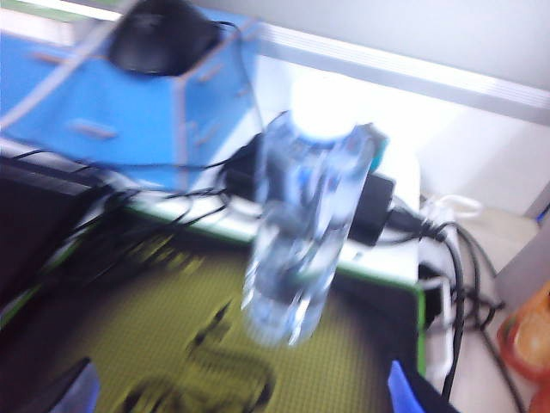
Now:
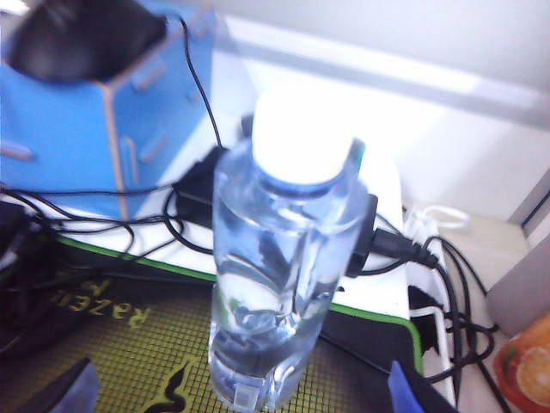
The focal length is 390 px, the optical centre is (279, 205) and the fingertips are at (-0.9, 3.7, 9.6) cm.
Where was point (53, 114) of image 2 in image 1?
[134, 101]
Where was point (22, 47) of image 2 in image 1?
[118, 45]
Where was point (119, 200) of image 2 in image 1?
[179, 175]
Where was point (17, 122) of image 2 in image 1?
[105, 107]
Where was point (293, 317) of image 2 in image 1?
[312, 247]
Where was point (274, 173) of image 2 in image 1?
[306, 128]
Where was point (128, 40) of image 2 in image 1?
[192, 43]
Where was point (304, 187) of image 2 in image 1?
[327, 139]
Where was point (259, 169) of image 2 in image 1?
[296, 127]
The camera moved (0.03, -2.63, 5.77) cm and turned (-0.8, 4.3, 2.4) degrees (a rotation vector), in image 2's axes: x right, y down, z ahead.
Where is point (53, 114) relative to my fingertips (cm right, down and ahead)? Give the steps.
Same point in image 1: (134, 101)
Lens distortion: small
Corrected for the turn = (134, 101) rotated by (0.8, -4.3, -2.4) degrees = (94, 99)
Shift in x = 94 − 53 = 41 px
Pixels from centre = 94 − 279 = -185 px
Depth = (focal length × move right − pixels from centre × move ahead) ÷ shift = (390 × 0.03 − (-185) × 5.77) ÷ 41 = (11.7 − (-1067.45)) ÷ 41 = 1079.15 ÷ 41 = 26.3 cm
Right of the camera ≈ -15.1 cm
Down from the camera ≈ -6.0 cm
Offset = (right, down, depth) − fingertips = (-15.1, -6.0, 26.3) − (-0.9, 3.7, 9.6) = (-14.2, -9.7, 16.7) cm
Is that point where the fingertips would close? no
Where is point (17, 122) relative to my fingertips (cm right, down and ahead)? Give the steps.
Same point in image 1: (105, 107)
Lens distortion: small
Corrected for the turn = (105, 107) rotated by (0.8, -4.3, -2.4) degrees = (64, 106)
Shift in x = 64 − 17 = 47 px
Pixels from centre = 64 − 279 = -215 px
Depth = (focal length × move right − pixels from centre × move ahead) ÷ shift = (390 × 0.03 − (-215) × 5.77) ÷ 47 = (11.7 − (-1240.55)) ÷ 47 = 1252.25 ÷ 47 = 26.6 cm
Right of the camera = (x − centre x) × depth ÷ focal length = (17 − 279) × 26.6 ÷ 390 = -17.9 cm
Down from the camera = (y − centre y) × depth ÷ focal length = (122 − 205) × 26.6 ÷ 390 = -5.7 cm
Offset = (right, down, depth) − fingertips = (-17.9, -5.7, 26.6) − (-0.9, 3.7, 9.6) = (-17.0, -9.4, 17.0) cm
Is that point where the fingertips would close? no
